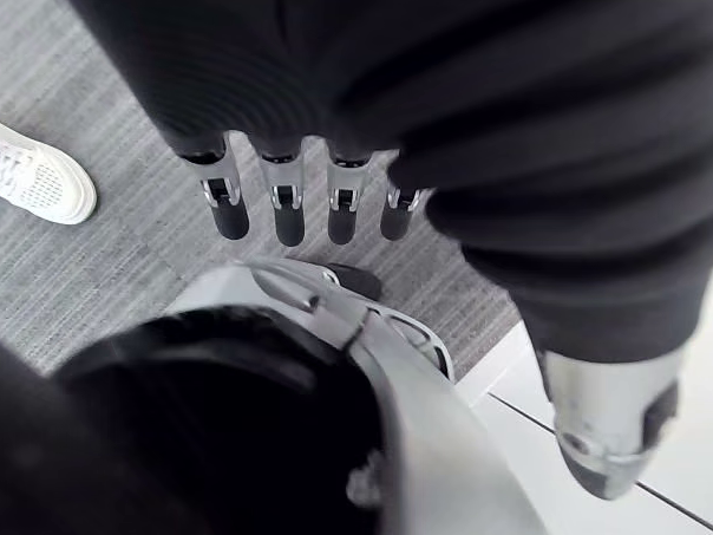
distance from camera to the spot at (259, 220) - 0.62 meters
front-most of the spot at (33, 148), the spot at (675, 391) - the spot at (675, 391)
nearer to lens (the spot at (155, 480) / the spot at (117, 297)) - the spot at (155, 480)
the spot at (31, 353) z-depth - 0.62 meters
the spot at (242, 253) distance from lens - 0.63 meters
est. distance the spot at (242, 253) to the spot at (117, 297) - 0.23 meters
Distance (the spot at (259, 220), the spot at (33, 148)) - 0.35 meters
